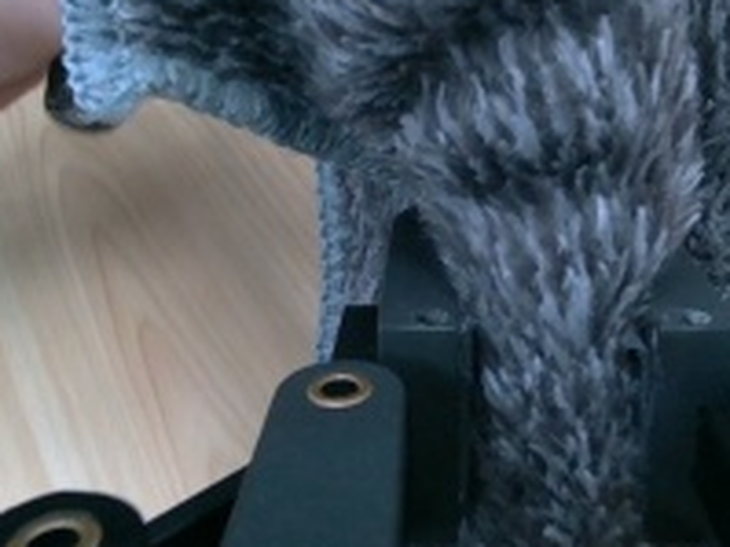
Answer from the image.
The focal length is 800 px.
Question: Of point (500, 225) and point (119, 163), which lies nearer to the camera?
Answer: point (500, 225)

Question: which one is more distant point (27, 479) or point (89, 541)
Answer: point (27, 479)

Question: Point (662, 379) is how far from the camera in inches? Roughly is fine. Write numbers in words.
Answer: three inches

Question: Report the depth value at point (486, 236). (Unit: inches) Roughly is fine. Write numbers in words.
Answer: three inches

